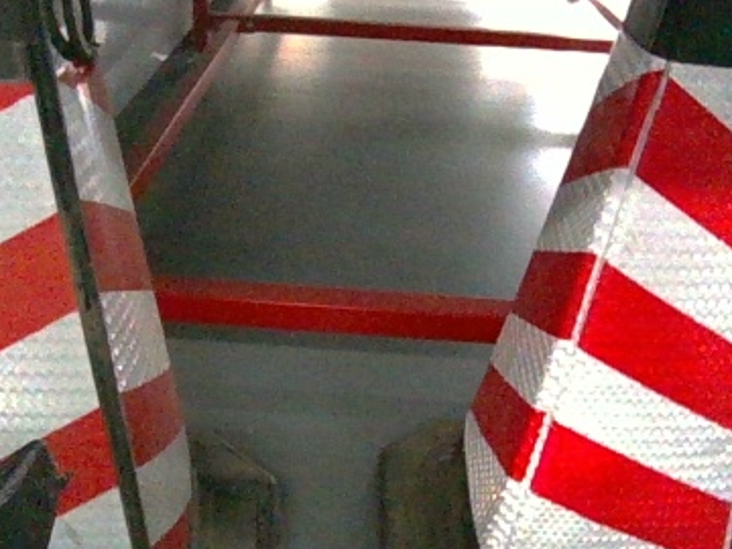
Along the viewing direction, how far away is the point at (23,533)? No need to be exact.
About 0.09m

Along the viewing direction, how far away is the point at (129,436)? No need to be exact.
About 0.54m

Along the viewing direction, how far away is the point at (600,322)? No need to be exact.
About 0.58m

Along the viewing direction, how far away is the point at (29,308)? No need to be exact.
About 0.48m

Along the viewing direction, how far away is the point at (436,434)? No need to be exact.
About 0.94m

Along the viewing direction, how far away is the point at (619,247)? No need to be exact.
About 0.56m

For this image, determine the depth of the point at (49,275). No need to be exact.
About 0.47m

